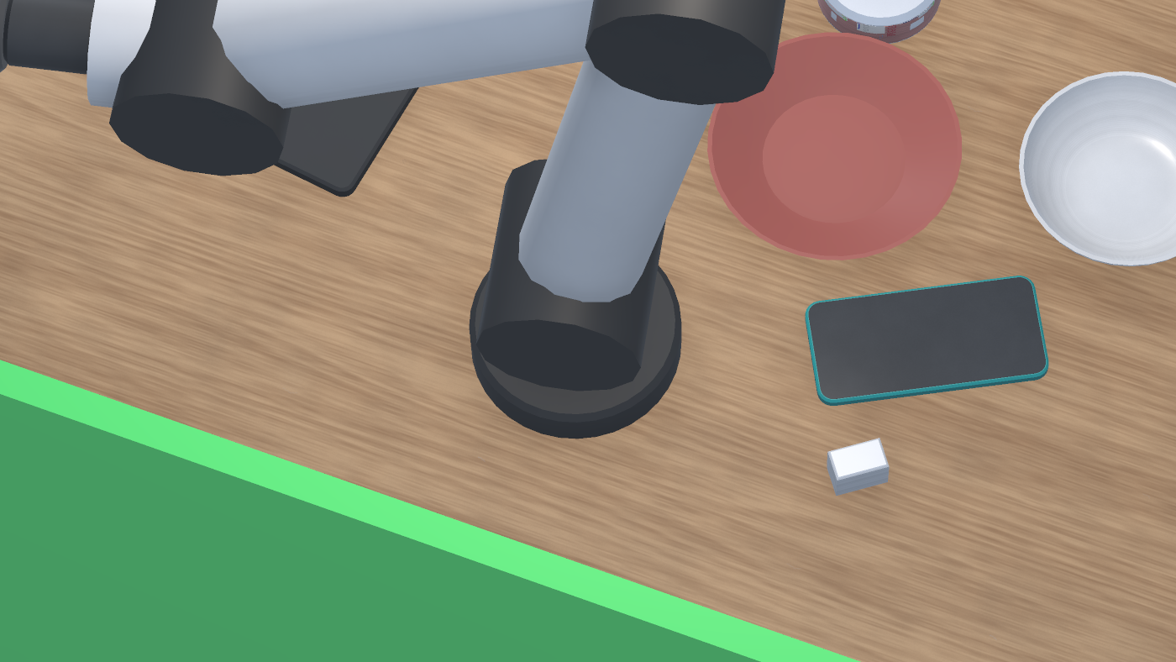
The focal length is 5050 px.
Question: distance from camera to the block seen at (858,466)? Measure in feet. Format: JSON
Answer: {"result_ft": 11}

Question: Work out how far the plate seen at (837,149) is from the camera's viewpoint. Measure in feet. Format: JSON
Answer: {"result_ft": 11}

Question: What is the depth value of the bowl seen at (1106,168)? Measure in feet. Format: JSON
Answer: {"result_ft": 11}

